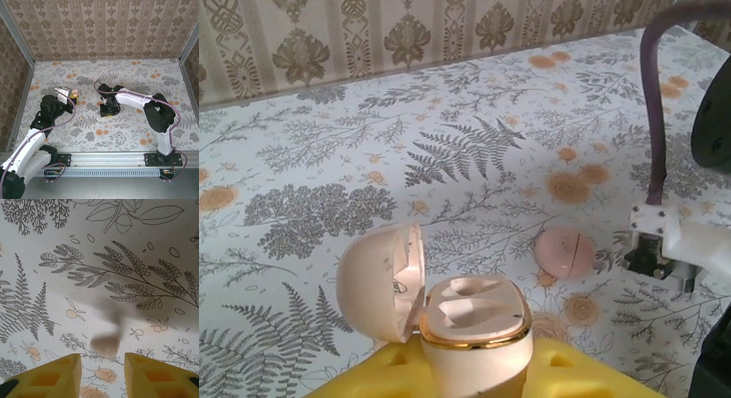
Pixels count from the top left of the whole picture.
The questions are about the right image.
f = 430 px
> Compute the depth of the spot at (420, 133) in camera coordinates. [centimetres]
48 centimetres.
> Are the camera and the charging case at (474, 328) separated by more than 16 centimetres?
No.
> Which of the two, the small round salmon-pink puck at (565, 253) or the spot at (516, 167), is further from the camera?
The spot at (516, 167).
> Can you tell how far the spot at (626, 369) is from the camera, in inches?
12 inches.
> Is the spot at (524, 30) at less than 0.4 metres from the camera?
No.
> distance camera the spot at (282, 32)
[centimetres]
51 centimetres.
